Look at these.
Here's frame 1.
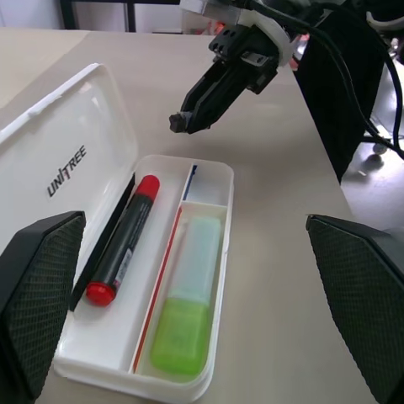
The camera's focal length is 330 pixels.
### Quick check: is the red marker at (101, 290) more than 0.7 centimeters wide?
yes

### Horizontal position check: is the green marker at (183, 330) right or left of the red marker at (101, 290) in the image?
right

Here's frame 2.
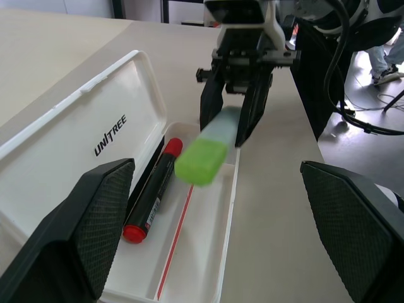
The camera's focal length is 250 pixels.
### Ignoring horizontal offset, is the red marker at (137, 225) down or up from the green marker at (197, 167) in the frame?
down

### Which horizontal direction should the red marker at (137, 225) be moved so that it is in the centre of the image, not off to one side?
right

